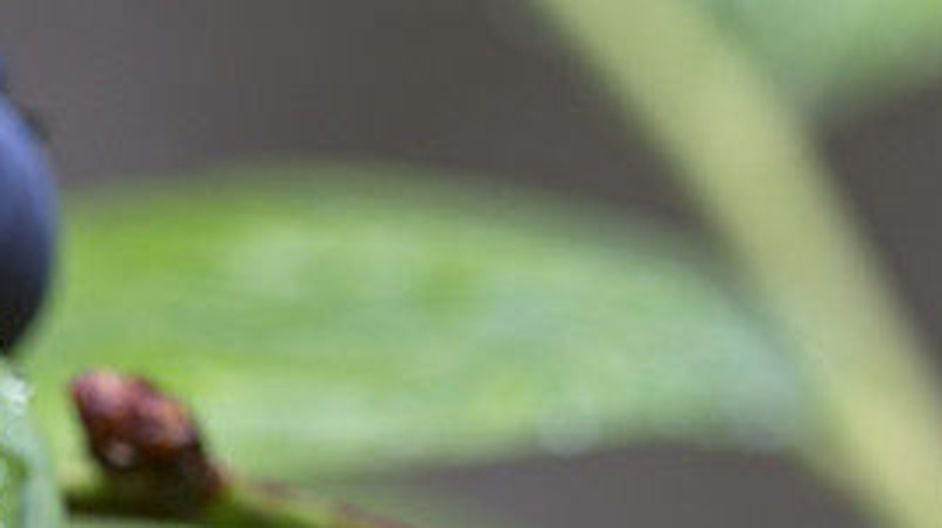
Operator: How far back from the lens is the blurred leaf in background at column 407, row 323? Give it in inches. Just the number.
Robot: 6.8
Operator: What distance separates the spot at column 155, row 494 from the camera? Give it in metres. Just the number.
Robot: 0.132
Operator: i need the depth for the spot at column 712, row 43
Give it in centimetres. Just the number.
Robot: 22.6
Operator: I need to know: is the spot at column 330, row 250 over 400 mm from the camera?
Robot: no
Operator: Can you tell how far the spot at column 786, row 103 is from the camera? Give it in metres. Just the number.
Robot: 0.224
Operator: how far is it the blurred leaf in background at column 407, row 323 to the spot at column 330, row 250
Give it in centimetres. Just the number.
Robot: 0.9
